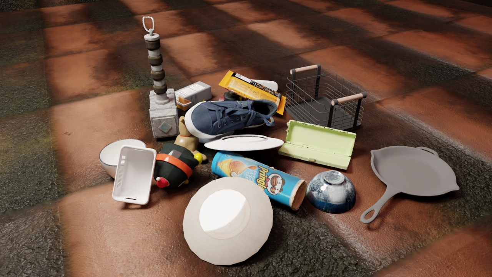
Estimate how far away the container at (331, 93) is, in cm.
108.3
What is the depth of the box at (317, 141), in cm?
95.7
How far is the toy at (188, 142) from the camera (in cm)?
95.6
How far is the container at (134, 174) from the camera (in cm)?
81.4
